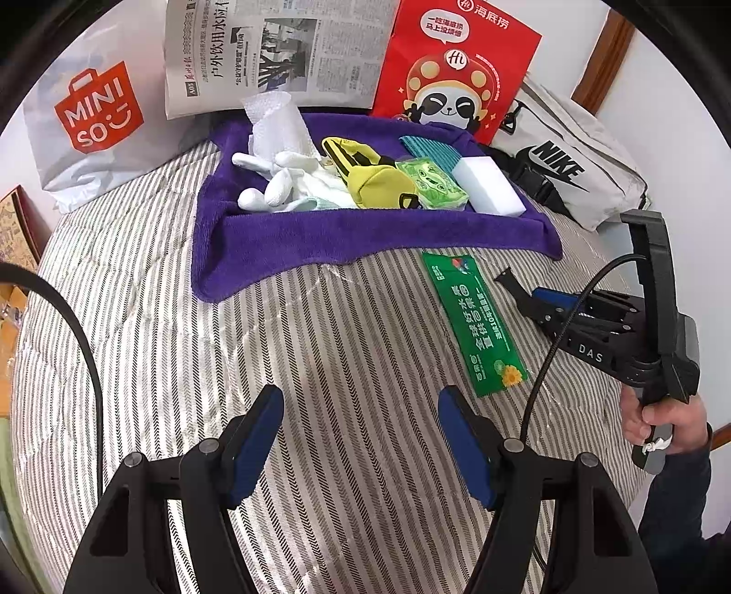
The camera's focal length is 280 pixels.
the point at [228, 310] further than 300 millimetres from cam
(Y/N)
N
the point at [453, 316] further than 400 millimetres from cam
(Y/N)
N
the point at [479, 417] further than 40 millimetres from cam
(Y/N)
Y
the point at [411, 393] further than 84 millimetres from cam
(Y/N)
Y
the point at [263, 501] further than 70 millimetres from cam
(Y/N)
Y
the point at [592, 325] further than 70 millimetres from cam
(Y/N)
Y
